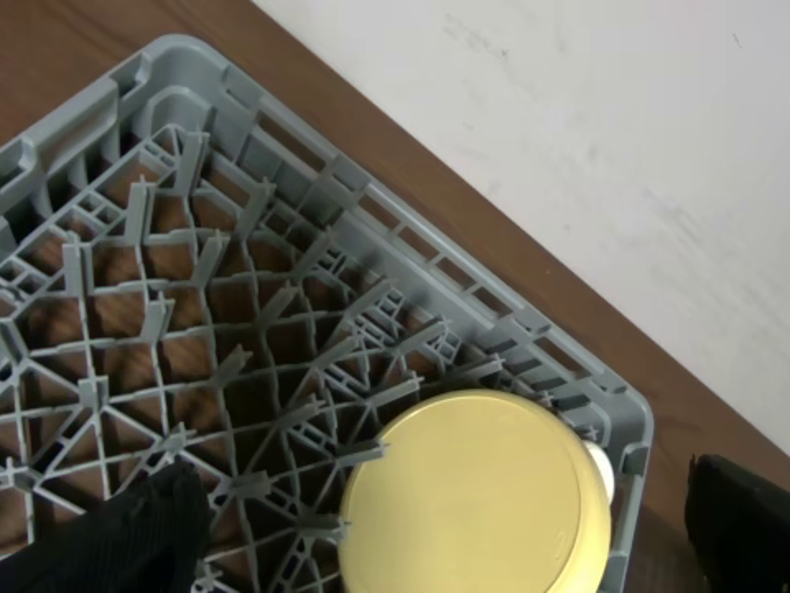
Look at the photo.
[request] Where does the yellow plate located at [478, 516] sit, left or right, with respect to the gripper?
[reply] right
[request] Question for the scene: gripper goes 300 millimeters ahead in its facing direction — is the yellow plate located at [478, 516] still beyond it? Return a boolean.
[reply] false
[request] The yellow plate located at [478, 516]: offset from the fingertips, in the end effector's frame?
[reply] right 24 millimeters; down 197 millimeters; forward 168 millimeters
